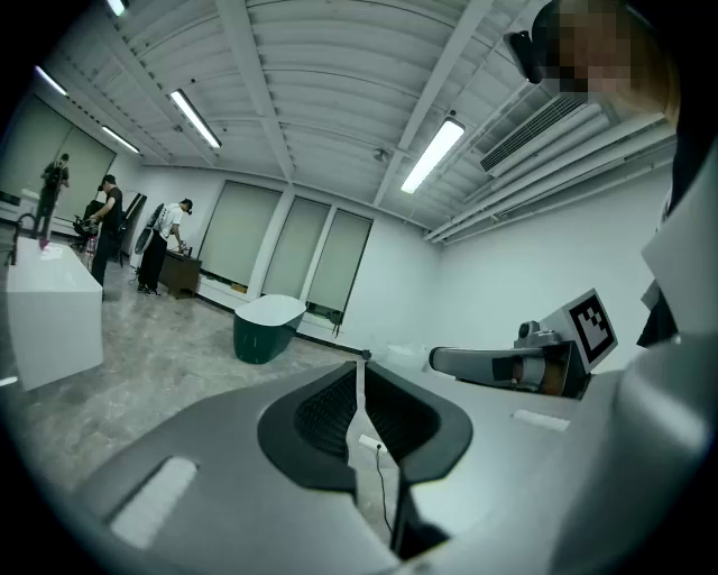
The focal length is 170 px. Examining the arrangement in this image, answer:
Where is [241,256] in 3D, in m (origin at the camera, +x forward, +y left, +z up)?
(2.912, 2.309, 0.515)

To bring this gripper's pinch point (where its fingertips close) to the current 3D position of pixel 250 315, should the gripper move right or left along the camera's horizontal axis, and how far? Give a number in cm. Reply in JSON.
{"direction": "left", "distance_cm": 134.2}

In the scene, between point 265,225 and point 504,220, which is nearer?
point 504,220

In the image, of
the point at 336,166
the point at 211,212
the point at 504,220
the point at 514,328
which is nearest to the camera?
the point at 514,328

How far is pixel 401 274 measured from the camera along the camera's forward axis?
10.290ft

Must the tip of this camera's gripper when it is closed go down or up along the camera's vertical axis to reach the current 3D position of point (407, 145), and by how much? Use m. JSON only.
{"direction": "up", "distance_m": 1.512}

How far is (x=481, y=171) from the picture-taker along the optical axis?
153.8 cm

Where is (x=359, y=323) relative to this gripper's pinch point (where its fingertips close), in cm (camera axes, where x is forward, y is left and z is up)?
(290.8, 1.6, -69.0)

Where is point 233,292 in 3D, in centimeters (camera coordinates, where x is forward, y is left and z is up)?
(274.7, 235.3, -18.0)

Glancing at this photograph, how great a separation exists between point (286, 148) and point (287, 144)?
0.262ft

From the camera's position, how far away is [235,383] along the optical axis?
1165mm

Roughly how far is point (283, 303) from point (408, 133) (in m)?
2.763

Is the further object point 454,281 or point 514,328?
point 454,281

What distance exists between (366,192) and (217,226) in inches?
122.78

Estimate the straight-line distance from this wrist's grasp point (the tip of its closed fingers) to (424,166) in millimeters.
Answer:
2108

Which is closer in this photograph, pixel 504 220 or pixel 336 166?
pixel 504 220

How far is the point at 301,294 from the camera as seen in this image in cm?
296.0

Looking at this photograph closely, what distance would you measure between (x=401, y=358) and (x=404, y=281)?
1417mm

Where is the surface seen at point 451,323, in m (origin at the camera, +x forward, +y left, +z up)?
(2.380, -1.401, -0.629)

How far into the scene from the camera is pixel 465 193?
205.0 centimetres

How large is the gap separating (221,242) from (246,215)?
75.1 centimetres

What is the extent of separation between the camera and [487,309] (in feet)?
5.865

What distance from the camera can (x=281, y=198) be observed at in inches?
114.60

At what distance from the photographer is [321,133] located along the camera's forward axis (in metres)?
1.733

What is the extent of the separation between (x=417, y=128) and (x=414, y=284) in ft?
8.144

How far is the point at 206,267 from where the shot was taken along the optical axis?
2795 mm

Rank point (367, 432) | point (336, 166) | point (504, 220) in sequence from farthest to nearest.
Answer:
point (336, 166) > point (504, 220) > point (367, 432)
